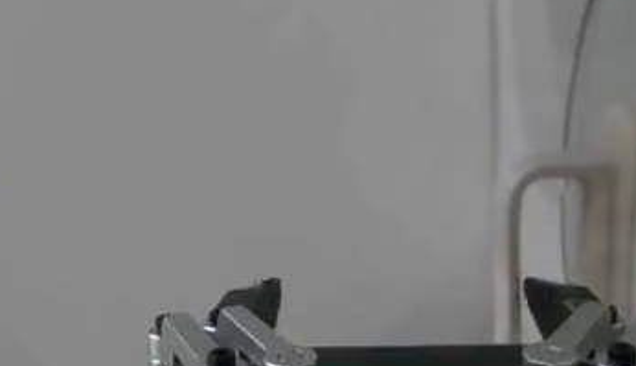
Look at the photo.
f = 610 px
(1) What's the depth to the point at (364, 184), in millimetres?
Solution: 615 millimetres
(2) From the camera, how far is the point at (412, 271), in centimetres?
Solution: 62.7 centimetres
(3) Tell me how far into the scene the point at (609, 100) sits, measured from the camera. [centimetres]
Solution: 26.9 centimetres
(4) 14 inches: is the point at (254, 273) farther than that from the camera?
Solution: yes
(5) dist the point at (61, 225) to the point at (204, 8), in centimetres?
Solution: 27.6 centimetres
